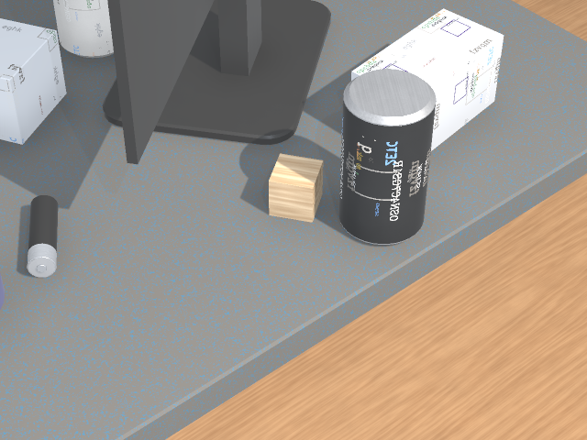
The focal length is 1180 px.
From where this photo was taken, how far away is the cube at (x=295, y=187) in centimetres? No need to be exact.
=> The cube at (x=295, y=187) sits 90 cm from the camera.
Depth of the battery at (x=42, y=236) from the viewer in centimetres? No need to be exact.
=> The distance from the camera to the battery at (x=42, y=236) is 88 cm.
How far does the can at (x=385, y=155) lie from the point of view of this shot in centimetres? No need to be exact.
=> The z-distance from the camera to the can at (x=385, y=155) is 84 cm.
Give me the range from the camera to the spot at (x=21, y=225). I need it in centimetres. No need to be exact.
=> The distance from the camera to the spot at (x=21, y=225) is 92 cm.
